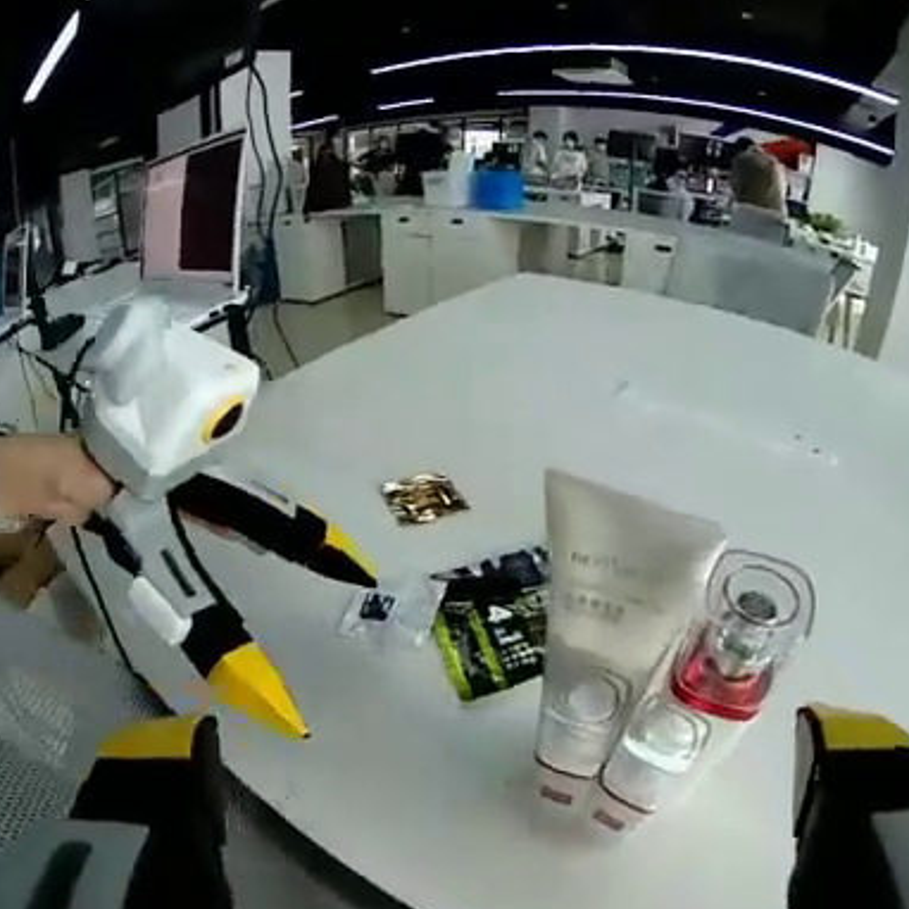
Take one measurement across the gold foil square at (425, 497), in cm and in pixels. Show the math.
True size ≈ 6.3 cm
Edges: (389, 507), (456, 490)
Size in the image = √((456 − 389)² + (507 − 490)²) = 69 px
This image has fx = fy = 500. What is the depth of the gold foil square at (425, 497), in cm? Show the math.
Depth = focal length × true size ÷ size in the image = 500 × 6.3 ÷ 69 = 45.7 cm
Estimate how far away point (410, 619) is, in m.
0.336
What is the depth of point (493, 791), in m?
0.240
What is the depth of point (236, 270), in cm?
53.7
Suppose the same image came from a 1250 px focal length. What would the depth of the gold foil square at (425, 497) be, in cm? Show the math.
Depth = focal length × true size ÷ size in the image = 1250 × 6.3 ÷ 69 = 114.1 cm
